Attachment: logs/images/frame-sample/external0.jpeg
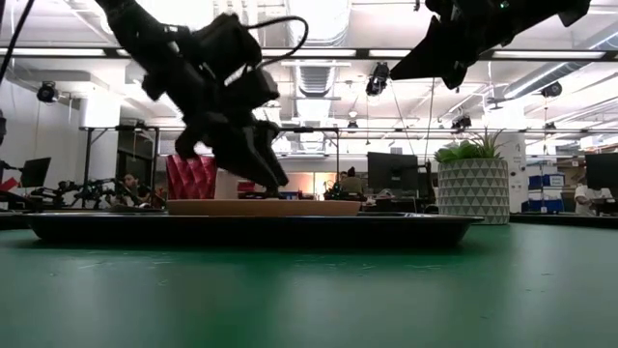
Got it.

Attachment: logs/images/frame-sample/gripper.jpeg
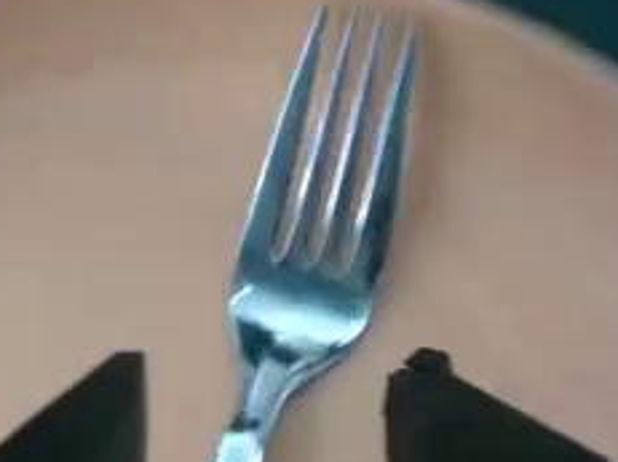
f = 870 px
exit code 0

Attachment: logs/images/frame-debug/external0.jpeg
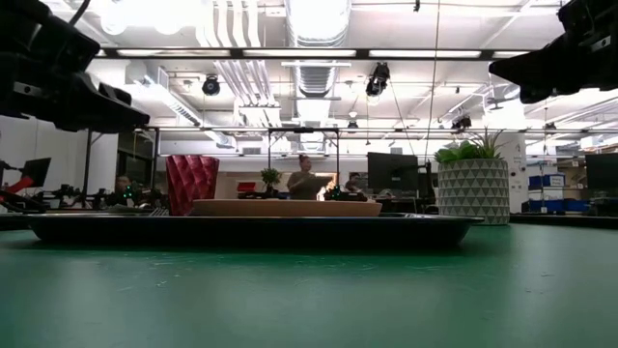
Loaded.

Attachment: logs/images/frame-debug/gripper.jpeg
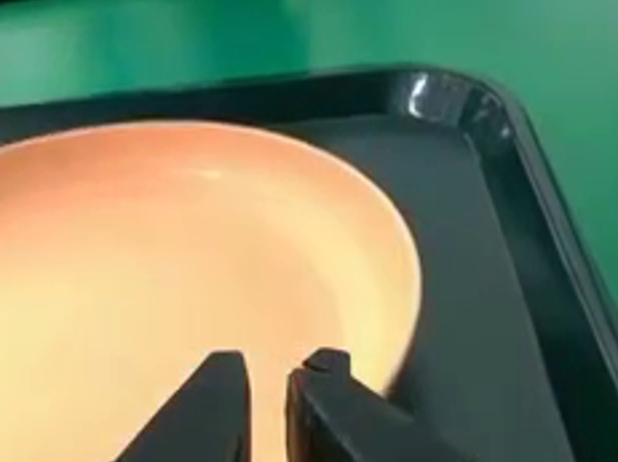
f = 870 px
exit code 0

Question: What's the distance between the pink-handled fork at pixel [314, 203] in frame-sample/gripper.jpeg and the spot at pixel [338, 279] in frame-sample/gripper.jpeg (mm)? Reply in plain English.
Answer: The distance is about 16 mm.

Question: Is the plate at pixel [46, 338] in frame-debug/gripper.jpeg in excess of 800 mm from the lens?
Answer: No

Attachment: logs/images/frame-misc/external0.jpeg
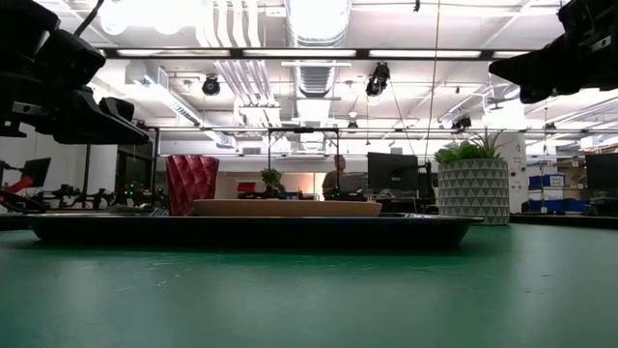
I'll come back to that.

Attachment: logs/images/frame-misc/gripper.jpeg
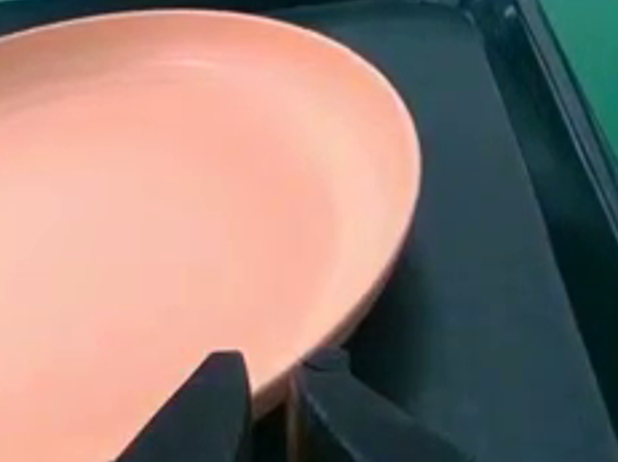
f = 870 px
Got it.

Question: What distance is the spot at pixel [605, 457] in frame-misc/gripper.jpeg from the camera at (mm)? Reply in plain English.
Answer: Around 241 mm.

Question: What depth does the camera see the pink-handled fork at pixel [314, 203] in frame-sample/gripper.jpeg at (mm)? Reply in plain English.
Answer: It's about 176 mm away.

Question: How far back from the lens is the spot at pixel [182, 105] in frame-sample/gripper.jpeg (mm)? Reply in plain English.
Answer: I'd estimate 181 mm.

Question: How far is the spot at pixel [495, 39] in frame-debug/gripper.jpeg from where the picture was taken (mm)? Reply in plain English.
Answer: Approximately 614 mm.

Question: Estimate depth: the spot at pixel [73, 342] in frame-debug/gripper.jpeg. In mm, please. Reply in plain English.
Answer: Depth: 350 mm.

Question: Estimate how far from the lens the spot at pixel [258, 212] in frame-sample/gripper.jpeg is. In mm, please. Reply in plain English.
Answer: Roughly 177 mm from the viewpoint.

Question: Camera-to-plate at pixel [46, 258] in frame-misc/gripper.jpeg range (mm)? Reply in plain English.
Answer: Looks like 322 mm.

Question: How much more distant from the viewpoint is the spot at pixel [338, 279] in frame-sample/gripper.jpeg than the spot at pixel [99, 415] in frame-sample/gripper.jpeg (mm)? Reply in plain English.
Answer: Roughly 92 mm.

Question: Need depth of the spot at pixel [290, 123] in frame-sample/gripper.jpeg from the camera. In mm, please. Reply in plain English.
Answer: Roughly 175 mm from the viewpoint.

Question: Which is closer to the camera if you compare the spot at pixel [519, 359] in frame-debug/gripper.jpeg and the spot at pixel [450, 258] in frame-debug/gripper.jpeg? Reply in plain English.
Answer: It's the spot at pixel [519, 359] in frame-debug/gripper.jpeg.

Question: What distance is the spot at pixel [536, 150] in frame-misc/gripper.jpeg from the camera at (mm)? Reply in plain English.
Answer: 350 mm from the camera.

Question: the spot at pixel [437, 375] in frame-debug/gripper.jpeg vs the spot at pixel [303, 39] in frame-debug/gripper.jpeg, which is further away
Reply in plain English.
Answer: The spot at pixel [303, 39] in frame-debug/gripper.jpeg is the farther one.

